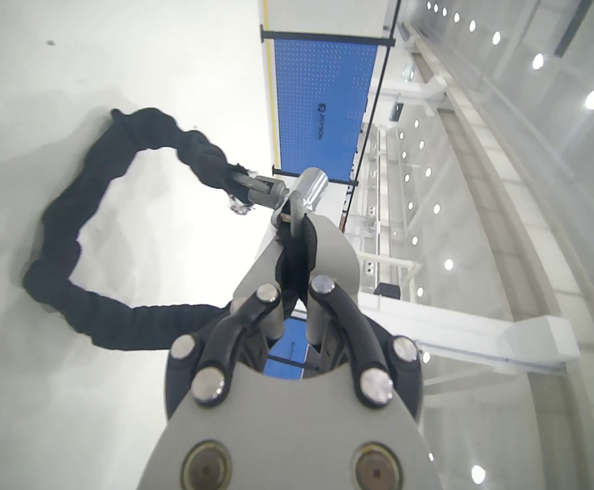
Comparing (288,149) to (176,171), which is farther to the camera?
(288,149)

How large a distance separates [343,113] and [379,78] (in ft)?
1.53

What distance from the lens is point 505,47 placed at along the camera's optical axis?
356.6 cm

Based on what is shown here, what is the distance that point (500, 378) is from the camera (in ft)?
10.87

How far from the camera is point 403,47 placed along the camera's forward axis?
4753 mm

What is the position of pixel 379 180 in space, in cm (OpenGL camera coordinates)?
(218.1, 146.7, -574.9)

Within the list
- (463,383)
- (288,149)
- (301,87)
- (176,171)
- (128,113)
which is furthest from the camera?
(463,383)

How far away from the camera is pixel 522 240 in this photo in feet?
12.37

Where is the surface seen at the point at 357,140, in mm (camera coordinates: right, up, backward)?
(710, 1111, -2540)

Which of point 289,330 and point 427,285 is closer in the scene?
point 289,330

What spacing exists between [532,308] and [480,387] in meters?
1.65

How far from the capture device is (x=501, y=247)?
400.0cm

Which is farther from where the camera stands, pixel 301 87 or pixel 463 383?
pixel 463 383

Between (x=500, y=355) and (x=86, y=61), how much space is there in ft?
16.25

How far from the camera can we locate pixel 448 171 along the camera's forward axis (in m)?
4.98

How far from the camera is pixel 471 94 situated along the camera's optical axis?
14.927 ft

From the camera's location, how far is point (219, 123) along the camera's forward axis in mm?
278

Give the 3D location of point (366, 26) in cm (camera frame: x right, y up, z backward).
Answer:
(59.4, 178.1, -176.6)

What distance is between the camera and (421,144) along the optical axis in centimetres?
570.1

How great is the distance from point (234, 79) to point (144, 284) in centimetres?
27.9

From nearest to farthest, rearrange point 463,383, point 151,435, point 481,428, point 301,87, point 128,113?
point 128,113
point 151,435
point 301,87
point 481,428
point 463,383

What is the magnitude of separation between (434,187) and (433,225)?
916 mm

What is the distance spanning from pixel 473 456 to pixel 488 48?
24.388 feet
